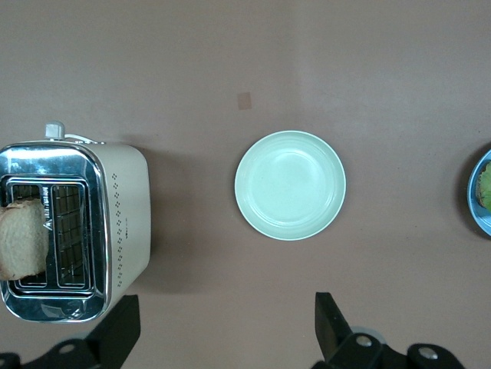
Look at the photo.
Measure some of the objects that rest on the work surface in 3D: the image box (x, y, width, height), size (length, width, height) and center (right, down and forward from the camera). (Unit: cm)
1. mint green plate: [235, 131, 111, 110], [19.5, 19.4, 1.9], [8.1, 0.3, 54.7] cm

